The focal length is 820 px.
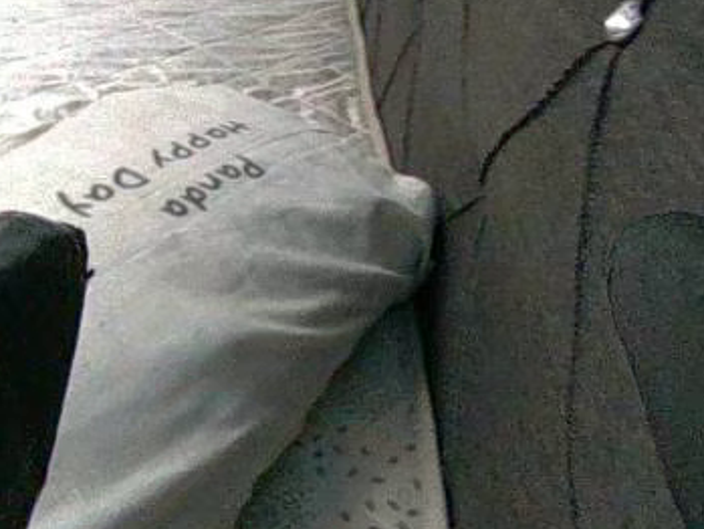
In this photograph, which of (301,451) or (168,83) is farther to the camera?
(168,83)

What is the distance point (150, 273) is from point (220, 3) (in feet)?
2.58

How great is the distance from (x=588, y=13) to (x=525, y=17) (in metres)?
0.08

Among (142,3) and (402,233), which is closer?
(402,233)

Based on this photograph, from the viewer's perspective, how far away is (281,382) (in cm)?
44.3

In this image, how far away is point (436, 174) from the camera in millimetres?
611

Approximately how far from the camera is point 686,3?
0.26m

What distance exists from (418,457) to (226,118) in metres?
0.26

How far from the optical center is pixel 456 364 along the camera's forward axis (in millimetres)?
519

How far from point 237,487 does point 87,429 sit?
0.282 ft

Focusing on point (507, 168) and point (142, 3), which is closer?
point (507, 168)

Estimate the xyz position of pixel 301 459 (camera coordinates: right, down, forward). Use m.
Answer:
(-0.032, 0.118, 0.516)

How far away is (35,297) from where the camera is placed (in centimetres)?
8.3

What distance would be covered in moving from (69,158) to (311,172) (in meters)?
0.15

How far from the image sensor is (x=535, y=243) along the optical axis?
1.281ft

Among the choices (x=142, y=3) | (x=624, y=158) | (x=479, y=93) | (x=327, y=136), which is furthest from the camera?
(x=142, y=3)

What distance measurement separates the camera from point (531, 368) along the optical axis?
0.39 meters

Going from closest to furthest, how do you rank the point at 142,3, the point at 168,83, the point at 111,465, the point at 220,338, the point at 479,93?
the point at 111,465
the point at 220,338
the point at 479,93
the point at 168,83
the point at 142,3

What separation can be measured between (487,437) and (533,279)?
0.10 meters

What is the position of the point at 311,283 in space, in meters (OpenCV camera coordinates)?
(-0.024, 0.011, 0.485)

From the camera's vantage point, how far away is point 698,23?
0.26m

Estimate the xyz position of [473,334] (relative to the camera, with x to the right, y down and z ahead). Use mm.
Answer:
(69, 39, 489)

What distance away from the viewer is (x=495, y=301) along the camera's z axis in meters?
0.45
